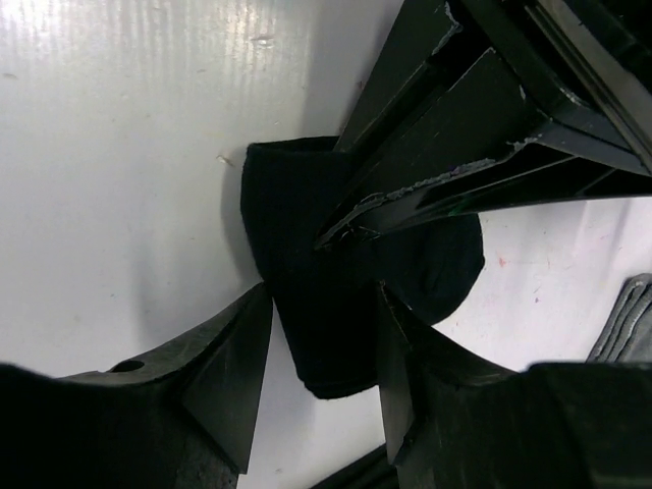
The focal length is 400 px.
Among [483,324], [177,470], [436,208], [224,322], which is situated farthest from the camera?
[483,324]

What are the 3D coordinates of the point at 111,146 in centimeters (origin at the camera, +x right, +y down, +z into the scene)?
(-7.0, -3.0, 12.4)

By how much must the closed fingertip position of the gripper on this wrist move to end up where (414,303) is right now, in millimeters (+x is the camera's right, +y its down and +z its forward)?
(38, 7, 16)

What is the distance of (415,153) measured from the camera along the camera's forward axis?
3.86 inches

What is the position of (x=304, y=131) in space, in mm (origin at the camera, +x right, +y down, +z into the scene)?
(-11, -40, 147)

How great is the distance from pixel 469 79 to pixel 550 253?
166 millimetres

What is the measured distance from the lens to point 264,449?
0.602 ft

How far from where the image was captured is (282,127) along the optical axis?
14.3 centimetres

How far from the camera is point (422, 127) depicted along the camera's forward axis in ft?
0.32

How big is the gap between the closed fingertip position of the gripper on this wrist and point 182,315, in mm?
52

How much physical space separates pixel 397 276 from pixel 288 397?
76 millimetres

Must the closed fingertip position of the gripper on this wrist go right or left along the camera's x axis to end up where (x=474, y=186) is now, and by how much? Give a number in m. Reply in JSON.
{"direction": "right", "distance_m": 0.046}

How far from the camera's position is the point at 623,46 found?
66 mm

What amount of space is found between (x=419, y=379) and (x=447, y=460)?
0.01 metres

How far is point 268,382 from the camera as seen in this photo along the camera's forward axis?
17.3 cm

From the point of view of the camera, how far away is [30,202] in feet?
0.40

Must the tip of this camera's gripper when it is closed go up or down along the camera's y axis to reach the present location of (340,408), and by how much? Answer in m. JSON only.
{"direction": "down", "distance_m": 0.062}

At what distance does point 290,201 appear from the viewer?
133 mm

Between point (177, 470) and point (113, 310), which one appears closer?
point (177, 470)

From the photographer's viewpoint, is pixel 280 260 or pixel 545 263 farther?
pixel 545 263

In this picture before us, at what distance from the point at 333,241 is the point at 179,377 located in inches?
3.07

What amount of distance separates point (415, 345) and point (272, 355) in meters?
0.10

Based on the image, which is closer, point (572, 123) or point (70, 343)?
point (572, 123)

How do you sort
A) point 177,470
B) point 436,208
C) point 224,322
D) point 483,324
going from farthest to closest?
point 483,324, point 436,208, point 224,322, point 177,470

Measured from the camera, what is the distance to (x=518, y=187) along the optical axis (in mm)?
129

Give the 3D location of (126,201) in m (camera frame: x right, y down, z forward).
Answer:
(-0.068, -0.014, 0.131)

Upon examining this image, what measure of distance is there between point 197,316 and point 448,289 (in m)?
0.10
